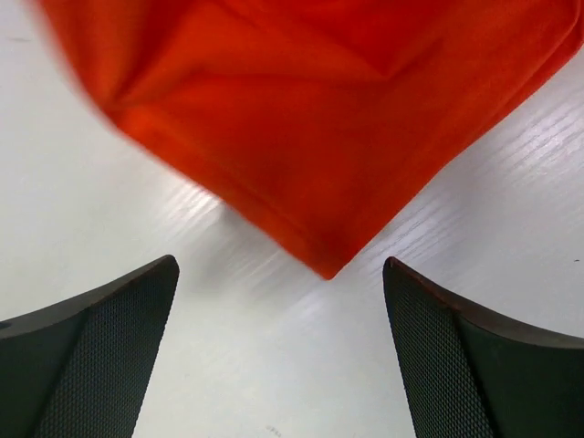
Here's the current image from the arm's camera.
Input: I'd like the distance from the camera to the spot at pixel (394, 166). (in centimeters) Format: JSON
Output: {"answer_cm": 16}
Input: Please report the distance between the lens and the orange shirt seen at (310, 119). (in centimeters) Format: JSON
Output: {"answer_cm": 16}
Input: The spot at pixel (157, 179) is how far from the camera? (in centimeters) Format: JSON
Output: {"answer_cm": 18}
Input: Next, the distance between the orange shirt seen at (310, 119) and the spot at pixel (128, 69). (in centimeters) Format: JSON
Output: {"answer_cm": 8}
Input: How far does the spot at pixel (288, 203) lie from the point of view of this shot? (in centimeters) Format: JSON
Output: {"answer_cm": 18}
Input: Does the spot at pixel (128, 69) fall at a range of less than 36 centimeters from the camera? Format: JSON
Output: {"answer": true}
